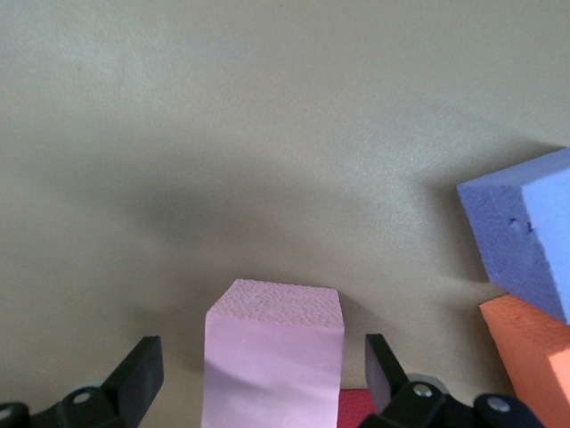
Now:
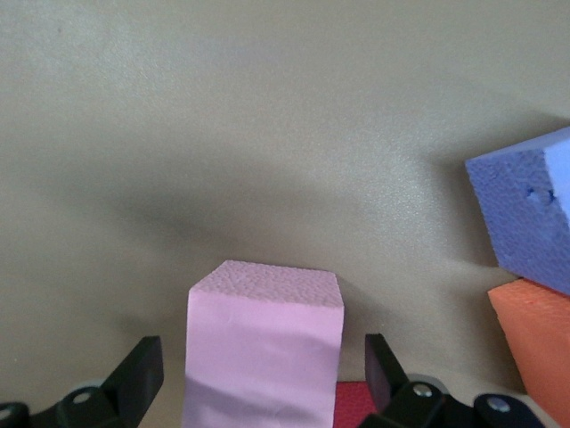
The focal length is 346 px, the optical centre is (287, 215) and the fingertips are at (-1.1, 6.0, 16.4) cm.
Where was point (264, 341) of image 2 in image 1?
[274, 358]
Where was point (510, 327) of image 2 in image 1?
[500, 339]
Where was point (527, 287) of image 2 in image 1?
[515, 302]
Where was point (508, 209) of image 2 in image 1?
[495, 233]
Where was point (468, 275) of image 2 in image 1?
[461, 290]
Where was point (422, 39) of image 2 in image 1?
[415, 72]
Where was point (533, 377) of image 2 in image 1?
[521, 386]
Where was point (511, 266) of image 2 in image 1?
[500, 283]
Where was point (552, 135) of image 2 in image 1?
[534, 165]
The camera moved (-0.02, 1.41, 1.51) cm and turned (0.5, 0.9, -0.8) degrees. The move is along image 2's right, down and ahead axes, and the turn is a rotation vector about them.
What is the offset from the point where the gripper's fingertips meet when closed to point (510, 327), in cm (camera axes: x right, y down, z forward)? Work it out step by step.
Match in image 1: (500, 339)
Lens distortion: small
Corrected for the turn = (500, 339) rotated by (-0.5, -0.9, 0.8) degrees = (491, 344)
Disparity in x = 491 - 510 = -19 px
Pixels from centre = 491 - 287 = 204 px
Depth = (focal length × move right - pixels from centre × move ahead) / disparity = (346 × (-0.02) - 204 × 1.51) / (-19) = (-6.92 - 308.04) / (-19) = -314.96 / (-19) = 16.6 cm
Right of the camera ≈ 10.9 cm
Down from the camera ≈ 5.5 cm
From the fingertips = (right, down, depth) - fingertips = (10.9, 5.5, 16.6) - (-1.1, 6.0, 16.4) = (12.0, -0.5, 0.2) cm
Between the fingers? no
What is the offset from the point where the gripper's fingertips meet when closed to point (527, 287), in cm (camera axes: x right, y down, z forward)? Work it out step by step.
Match in image 1: (515, 302)
Lens distortion: small
Corrected for the turn = (515, 302) rotated by (-0.5, -0.9, 0.8) degrees = (507, 307)
Disparity in x = 507 - 527 = -20 px
Pixels from centre = 507 - 287 = 220 px
Depth = (focal length × move right - pixels from centre × move ahead) / disparity = (346 × (-0.02) - 220 × 1.51) / (-20) = (-6.92 - 332.2) / (-20) = -339.12 / (-20) = 17.0 cm
Right of the camera ≈ 12.0 cm
Down from the camera ≈ 3.6 cm
From the fingertips = (right, down, depth) - fingertips = (12.0, 3.6, 17.0) - (-1.1, 6.0, 16.4) = (13.1, -2.4, 0.6) cm
Between the fingers? no
